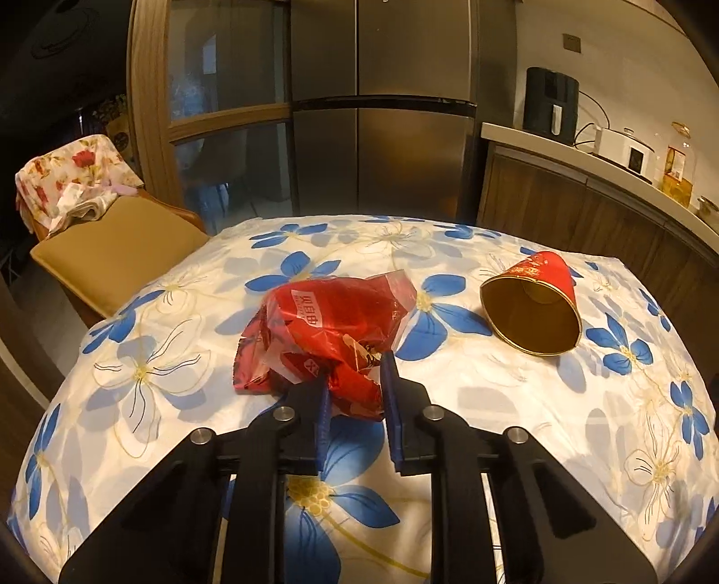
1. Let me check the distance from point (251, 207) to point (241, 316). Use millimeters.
1054
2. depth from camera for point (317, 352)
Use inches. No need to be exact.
4
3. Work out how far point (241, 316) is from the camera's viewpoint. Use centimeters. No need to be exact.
20
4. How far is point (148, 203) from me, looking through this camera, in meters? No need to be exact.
0.56
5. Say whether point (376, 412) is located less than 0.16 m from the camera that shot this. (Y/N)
Y
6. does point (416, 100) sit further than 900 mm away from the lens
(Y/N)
N
